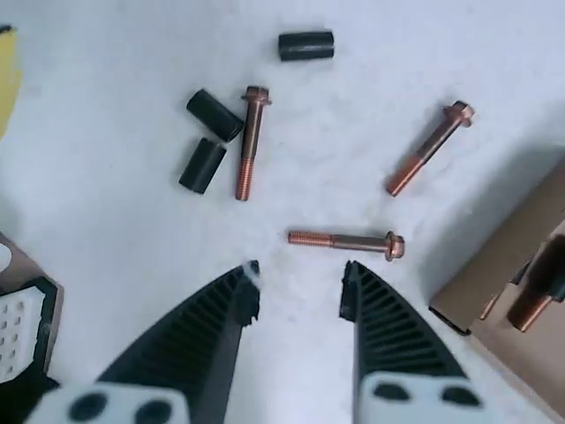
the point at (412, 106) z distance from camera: 0.268 m
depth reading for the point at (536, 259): 0.270 m
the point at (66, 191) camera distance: 0.263 m
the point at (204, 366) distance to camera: 0.087 m
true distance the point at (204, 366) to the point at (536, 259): 0.260 m
